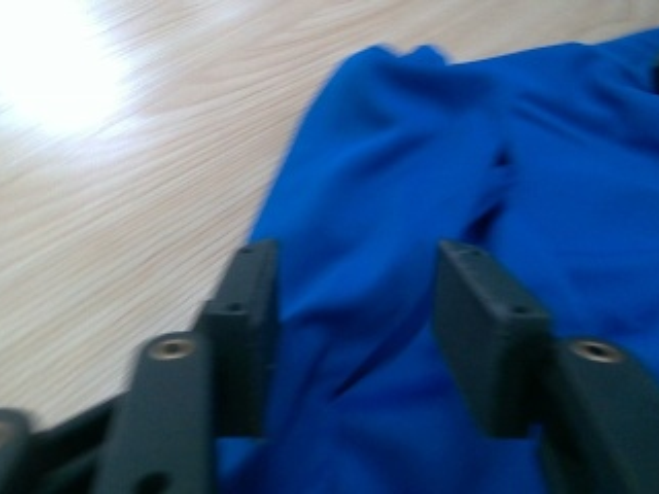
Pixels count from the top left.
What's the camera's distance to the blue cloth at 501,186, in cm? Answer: Maybe 16.4 cm.
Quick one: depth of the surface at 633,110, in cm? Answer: I'd say 18.3 cm.
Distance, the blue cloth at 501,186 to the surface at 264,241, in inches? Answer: My estimate is 4.0 in.
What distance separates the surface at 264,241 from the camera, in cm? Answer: Depth: 10.0 cm.
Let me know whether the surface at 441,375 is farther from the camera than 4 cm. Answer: yes
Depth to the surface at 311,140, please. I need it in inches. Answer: 6.6 in or so.
